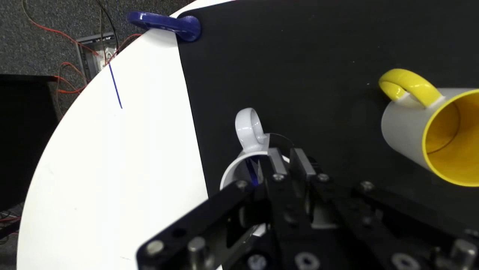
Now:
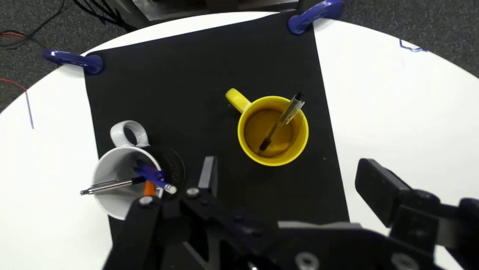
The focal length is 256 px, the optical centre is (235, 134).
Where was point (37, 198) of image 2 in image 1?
[134, 183]
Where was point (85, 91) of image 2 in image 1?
[180, 63]
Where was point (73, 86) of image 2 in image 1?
[165, 57]
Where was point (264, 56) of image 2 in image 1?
[428, 14]
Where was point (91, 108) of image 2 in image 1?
[187, 86]
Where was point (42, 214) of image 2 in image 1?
[140, 199]
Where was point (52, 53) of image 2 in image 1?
[140, 16]
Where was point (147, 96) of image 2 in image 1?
[257, 71]
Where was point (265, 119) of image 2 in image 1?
hidden
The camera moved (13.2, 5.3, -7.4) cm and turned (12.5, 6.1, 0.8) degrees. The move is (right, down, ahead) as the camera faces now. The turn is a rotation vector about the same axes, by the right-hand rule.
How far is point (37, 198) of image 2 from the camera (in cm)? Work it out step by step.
Same point in image 1: (134, 183)
Lens distortion: small
Without the rotation = (134, 183) rotated by (-12.5, -6.1, -0.8) degrees = (93, 251)
Parallax in x = 93 − 37 = 56 px
Pixels from centre = 93 − 235 = -142 px
Depth = (focal length × move right − pixels from centre × move ahead) / parallax = (256 × 13.2 − (-142) × (-7.4)) / 56 = (3379.2 − 1050.8) / 56 = 2328.4 / 56 = 41.6 cm
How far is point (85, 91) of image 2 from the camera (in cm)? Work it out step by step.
Same point in image 1: (180, 63)
Lens distortion: small
Without the rotation = (180, 63) rotated by (-12.5, -6.1, -0.8) degrees = (153, 120)
Parallax in x = 153 − 85 = 68 px
Pixels from centre = 153 − 235 = -82 px
Depth = (focal length × move right − pixels from centre × move ahead) / parallax = (256 × 13.2 − (-82) × (-7.4)) / 68 = (3379.2 − 606.8) / 68 = 2772.4 / 68 = 40.8 cm
